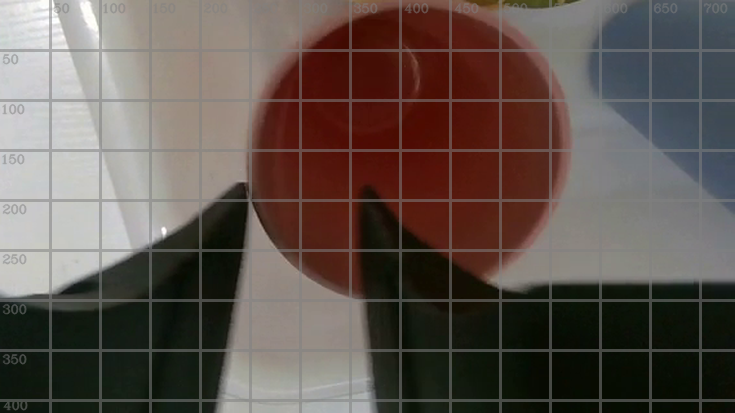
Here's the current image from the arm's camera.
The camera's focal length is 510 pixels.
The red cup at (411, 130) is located 86 mm from the end effector's fingertips.
